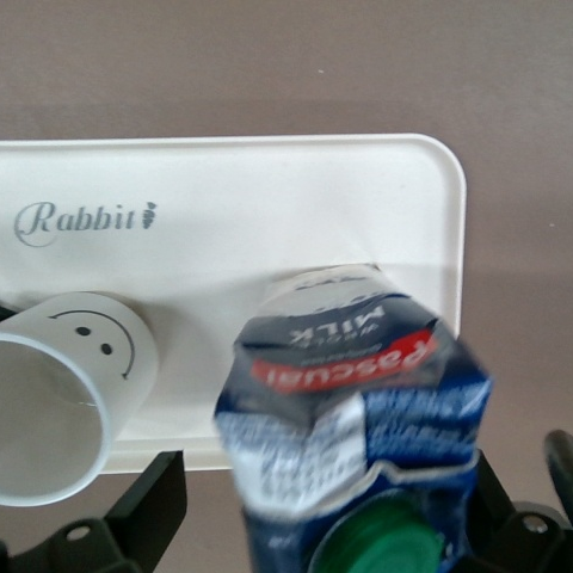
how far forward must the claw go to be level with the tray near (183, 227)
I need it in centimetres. approximately 13.1 centimeters
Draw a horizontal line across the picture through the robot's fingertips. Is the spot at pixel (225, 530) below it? yes
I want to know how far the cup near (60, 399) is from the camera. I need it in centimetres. approximately 28.6 centimeters
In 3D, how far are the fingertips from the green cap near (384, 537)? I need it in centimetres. approximately 6.4 centimeters
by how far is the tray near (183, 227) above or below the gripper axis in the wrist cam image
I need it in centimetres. up: 8.3 centimeters
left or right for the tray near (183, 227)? left
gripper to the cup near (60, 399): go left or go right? left
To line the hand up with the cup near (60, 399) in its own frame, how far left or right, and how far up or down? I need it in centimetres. left: 17.0 centimeters, down: 2.4 centimeters
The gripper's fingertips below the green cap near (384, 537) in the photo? no
